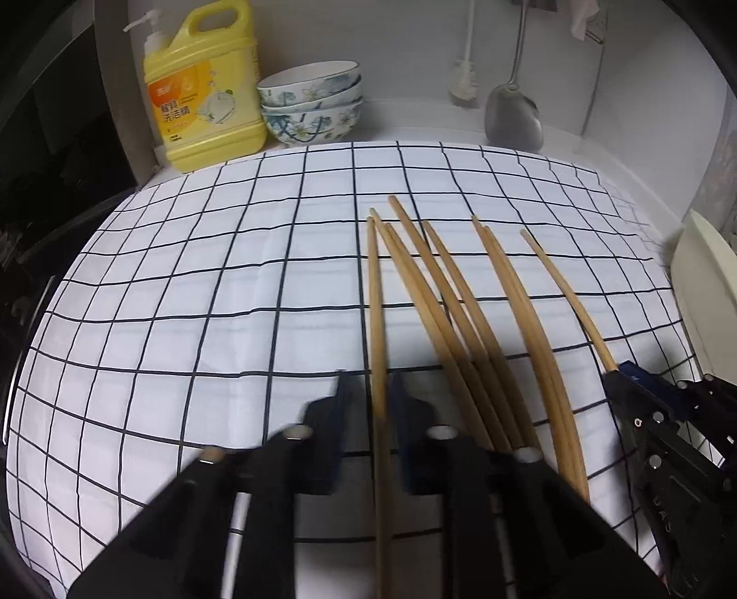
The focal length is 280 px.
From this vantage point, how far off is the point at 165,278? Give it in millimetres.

172

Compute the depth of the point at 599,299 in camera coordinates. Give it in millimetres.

161

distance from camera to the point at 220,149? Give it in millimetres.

268

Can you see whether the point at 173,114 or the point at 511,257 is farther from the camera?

point at 173,114

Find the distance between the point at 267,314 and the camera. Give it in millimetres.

153

